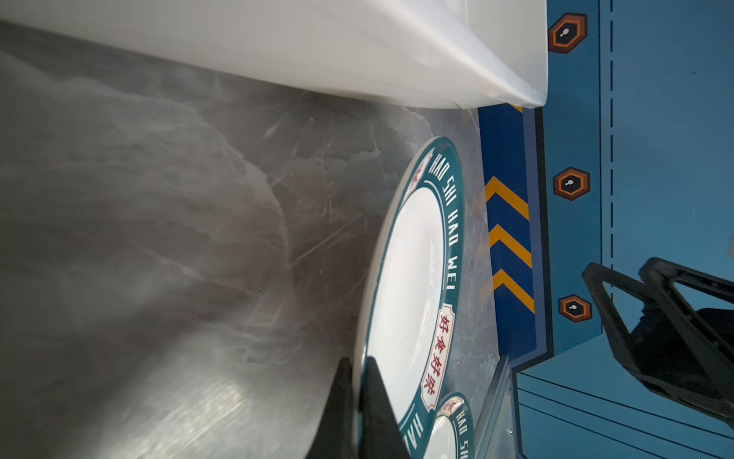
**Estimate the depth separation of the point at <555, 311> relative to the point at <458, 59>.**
The depth of the point at <555, 311> exceeds that of the point at <458, 59> by 37.9 cm.

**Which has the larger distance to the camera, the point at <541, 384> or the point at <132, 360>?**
Between the point at <541, 384> and the point at <132, 360>, the one lying at greater depth is the point at <541, 384>.

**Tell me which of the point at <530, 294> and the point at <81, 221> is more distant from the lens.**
Of the point at <530, 294> and the point at <81, 221>, the more remote from the camera is the point at <530, 294>.

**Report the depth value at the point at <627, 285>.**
Measured from the camera, the point at <627, 285> is 21.2 cm away.

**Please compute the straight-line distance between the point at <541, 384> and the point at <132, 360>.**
Measured point to point, the point at <541, 384> and the point at <132, 360> are 64.7 cm apart.

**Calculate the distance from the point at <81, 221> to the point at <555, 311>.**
The straight-line distance between the point at <81, 221> and the point at <555, 311> is 58.8 cm.

